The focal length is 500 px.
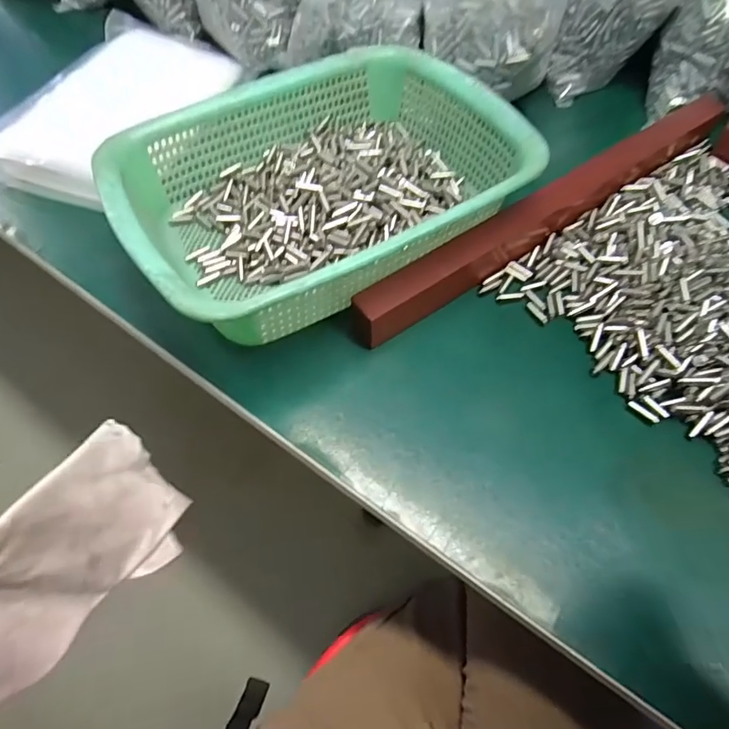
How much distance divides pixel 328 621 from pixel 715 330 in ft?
3.00

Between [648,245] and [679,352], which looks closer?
[679,352]

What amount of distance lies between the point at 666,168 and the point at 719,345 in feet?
0.64

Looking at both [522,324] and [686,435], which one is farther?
[522,324]

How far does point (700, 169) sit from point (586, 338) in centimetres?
21.9

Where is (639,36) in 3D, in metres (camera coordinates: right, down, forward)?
(0.260, -0.311, 0.466)

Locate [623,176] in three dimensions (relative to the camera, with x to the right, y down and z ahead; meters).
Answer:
(0.226, -0.164, 0.429)

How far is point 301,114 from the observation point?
441mm

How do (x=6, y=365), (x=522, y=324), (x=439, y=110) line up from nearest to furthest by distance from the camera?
(x=522, y=324)
(x=439, y=110)
(x=6, y=365)

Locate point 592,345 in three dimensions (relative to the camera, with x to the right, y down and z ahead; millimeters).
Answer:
(166, -14, 360)

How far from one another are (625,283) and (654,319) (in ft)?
0.13

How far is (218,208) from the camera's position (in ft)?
1.39

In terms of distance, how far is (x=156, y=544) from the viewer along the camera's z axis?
1.153ft

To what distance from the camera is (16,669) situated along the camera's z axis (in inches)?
9.79

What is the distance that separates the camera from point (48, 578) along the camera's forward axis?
277mm

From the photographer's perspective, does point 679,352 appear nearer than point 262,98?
Yes

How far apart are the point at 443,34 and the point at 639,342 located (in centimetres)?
32.3

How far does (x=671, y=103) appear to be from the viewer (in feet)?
1.55

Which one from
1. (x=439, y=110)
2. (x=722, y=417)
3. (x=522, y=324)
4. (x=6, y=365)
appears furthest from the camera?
(x=6, y=365)

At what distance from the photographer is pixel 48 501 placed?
28.1cm

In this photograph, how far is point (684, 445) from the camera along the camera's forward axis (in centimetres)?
32.5

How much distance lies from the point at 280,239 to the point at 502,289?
0.585 ft

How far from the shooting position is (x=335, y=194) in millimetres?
382
